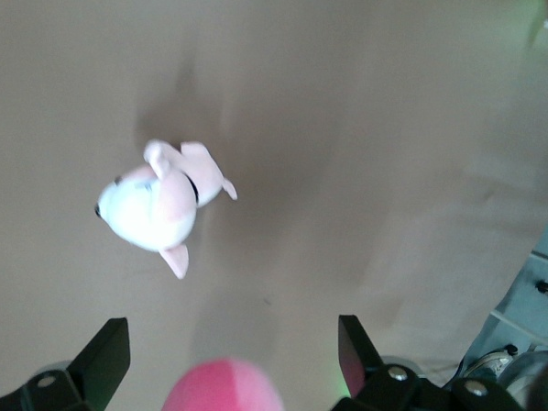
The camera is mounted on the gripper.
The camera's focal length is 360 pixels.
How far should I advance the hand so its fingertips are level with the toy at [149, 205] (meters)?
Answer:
~0.235 meters
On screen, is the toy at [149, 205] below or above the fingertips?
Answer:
above
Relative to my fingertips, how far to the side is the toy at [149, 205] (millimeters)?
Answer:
106 millimeters to the left
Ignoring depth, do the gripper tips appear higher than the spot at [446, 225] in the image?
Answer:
no
